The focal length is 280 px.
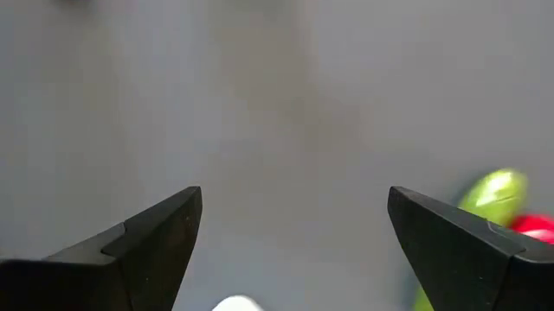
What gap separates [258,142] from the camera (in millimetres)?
271

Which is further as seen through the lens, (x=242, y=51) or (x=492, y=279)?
(x=242, y=51)

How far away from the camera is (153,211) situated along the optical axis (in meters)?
0.08

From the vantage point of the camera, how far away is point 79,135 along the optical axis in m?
0.26

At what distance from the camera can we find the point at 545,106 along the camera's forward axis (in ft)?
0.90

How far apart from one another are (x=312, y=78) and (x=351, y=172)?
99mm

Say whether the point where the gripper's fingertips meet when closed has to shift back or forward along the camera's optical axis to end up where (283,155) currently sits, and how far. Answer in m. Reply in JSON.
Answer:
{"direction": "forward", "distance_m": 0.163}

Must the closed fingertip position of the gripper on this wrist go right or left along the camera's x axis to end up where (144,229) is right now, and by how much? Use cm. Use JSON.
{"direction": "left", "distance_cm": 4.4}

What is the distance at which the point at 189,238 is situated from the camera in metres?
0.09

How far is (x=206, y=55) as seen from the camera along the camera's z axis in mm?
263

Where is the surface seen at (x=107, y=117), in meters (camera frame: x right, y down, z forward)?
(-0.160, -0.037, 0.263)

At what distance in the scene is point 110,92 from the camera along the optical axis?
0.26m

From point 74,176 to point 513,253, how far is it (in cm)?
32.2

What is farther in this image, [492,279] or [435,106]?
[435,106]

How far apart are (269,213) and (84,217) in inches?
7.11

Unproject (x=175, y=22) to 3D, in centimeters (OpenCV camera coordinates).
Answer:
(-9.5, -12.5, 26.0)

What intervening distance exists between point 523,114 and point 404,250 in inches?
11.04

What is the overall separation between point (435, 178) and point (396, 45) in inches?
5.37

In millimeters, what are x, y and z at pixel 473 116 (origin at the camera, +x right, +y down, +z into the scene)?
(194, -39, 274)

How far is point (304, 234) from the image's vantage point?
0.914 feet

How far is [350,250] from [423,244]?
20.9 cm

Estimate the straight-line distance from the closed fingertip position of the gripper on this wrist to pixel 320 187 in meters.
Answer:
0.17

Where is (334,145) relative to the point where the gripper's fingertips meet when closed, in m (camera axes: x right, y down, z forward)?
(0.045, -0.029, 0.164)

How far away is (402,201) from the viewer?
96 millimetres
